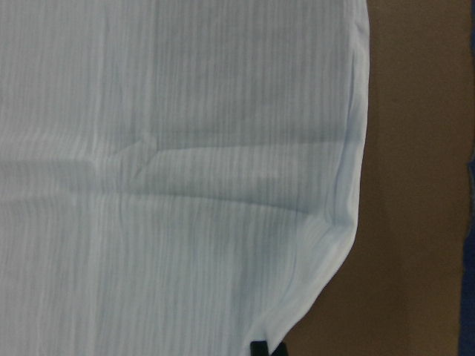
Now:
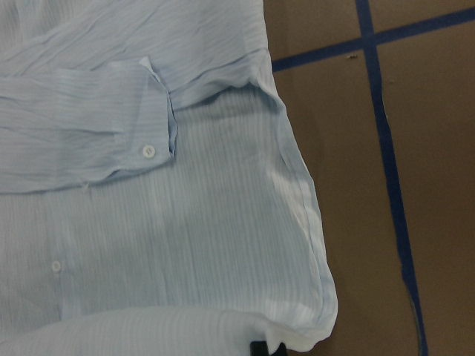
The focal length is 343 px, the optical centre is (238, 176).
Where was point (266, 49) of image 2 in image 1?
out of view
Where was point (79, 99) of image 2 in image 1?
out of view
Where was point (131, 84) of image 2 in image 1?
out of view
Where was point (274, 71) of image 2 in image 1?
out of view
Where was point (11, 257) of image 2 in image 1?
out of view
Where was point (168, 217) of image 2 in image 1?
out of view
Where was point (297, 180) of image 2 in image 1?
out of view
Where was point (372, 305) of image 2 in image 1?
[417, 84]
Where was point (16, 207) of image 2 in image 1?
out of view
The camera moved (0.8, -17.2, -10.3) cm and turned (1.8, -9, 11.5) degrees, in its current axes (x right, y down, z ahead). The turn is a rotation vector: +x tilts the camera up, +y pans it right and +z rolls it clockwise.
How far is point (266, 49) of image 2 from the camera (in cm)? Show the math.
In image 1: out of view, so can't triangulate
Depth ~ 29.8 cm
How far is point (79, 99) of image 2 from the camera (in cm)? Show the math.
In image 1: out of view, so can't triangulate
Depth ~ 36.0 cm
